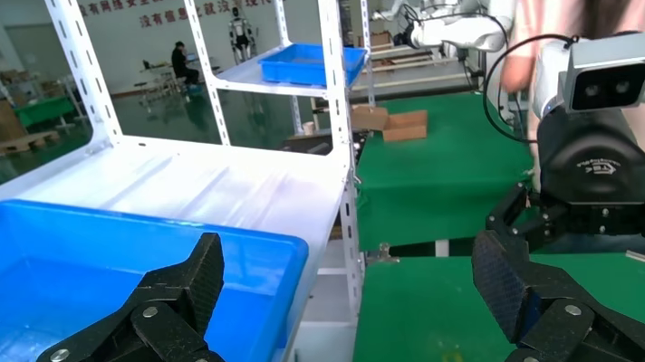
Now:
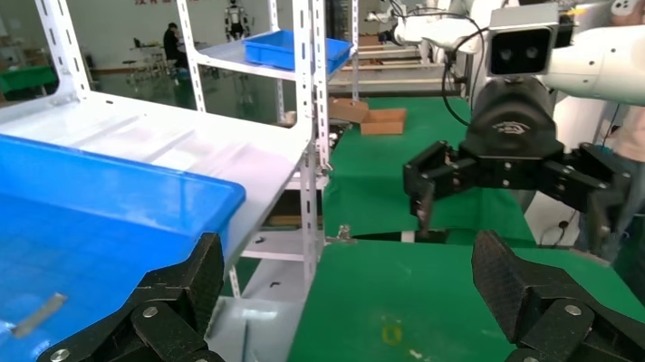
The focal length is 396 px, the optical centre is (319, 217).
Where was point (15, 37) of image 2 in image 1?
[32, 72]
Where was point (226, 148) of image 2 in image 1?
[265, 184]
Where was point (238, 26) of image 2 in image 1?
[243, 38]
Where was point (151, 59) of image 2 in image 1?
[161, 79]
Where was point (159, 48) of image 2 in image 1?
[168, 67]
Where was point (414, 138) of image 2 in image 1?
[439, 141]
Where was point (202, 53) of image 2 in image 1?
[220, 78]
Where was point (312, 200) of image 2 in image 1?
[353, 225]
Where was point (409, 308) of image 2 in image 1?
[465, 330]
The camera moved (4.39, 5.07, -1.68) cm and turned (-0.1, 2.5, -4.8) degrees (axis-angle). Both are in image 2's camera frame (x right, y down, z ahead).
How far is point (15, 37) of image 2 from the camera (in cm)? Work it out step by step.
Same point in image 1: (32, 72)
Lens distortion: small
Corrected for the turn = (32, 72) rotated by (0.1, -2.5, 4.8) degrees = (18, 41)
Parallax in y = 41 - 37 = 4 px, too small to triangulate
Estimated depth ≈ 509.2 cm
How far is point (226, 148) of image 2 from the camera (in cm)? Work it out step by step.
Same point in image 1: (265, 184)
Lens distortion: small
Corrected for the turn = (265, 184) rotated by (0.1, -2.5, 4.8) degrees = (250, 178)
Parallax in y = 178 - 148 = 30 px
Pixels from centre = 178 - 217 = -39 px
Depth = (focal length * move down - pixels from centre * move ahead) / parallax = (396 * 5.07 - (-39) * (-1.68)) / 30 = (2007.72 - 65.52) / 30 = 1942.2 / 30 = 64.7 cm
